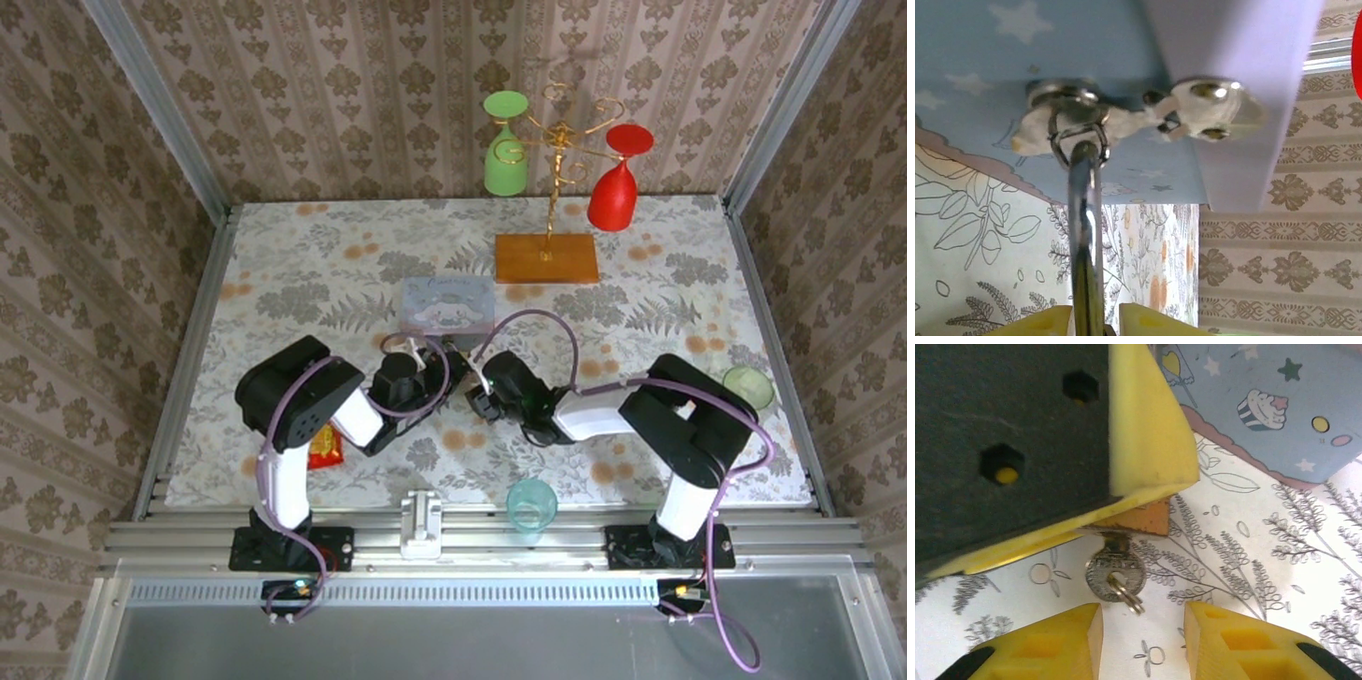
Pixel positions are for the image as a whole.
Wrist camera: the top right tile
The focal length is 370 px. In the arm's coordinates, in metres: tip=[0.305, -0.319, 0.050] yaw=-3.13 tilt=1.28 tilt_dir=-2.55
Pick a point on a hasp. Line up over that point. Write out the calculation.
Hasp: pixel (1068, 119)
Spot straight below the gripper: (989, 314)
Offset right in the picture ≈ -0.040 m, ignoring height (the point only appears right of the landing spot because of the viewpoint)
Offset up in the picture ≈ 0.042 m
Picture right, in the arm's axes = (cos(yaw), sin(yaw)) = (cos(-3.13), sin(-3.13)) = (-1.000, -0.012)
Picture up, in the arm's axes = (-sin(yaw), cos(yaw)) = (0.012, -1.000)
Move = offset right × picture right + offset up × picture up = -0.040 × (-1.000, -0.012) + 0.042 × (0.012, -1.000) = (0.041, -0.042) m
Goal = tip + move = (0.305, -0.319) + (0.041, -0.042) = (0.346, -0.361) m
Distance to move = √(0.041² + (-0.042)²) = 0.059 m
Lined up to begin with (within 0.02 m)? 0.059 ≥ 0.02, so no
